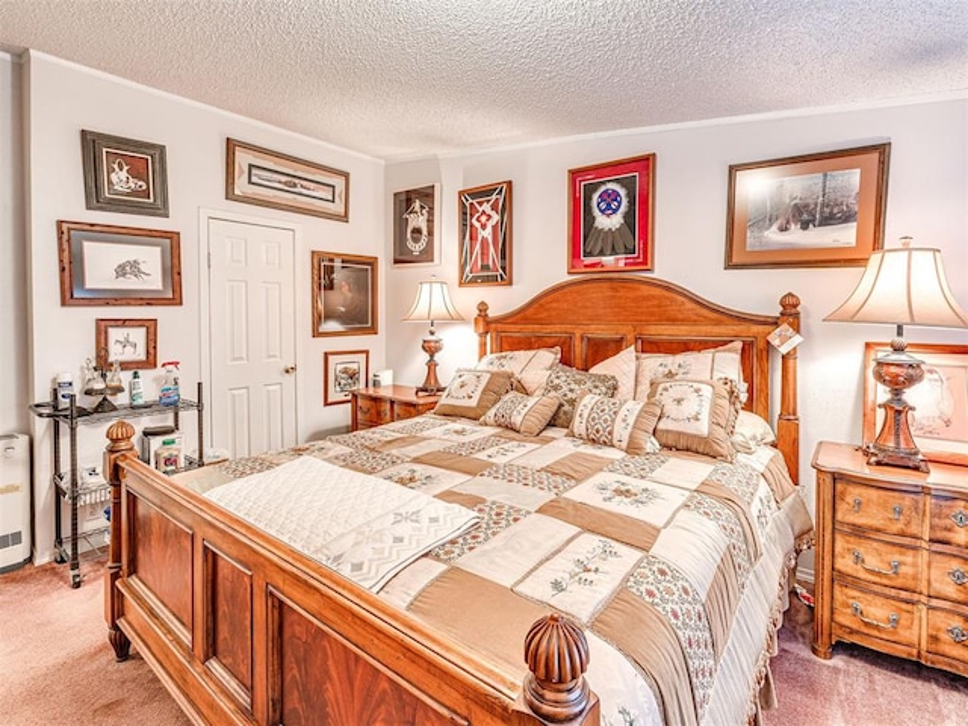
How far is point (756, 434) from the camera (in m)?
2.545
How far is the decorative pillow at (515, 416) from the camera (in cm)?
272.3
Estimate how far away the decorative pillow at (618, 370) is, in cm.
289.3
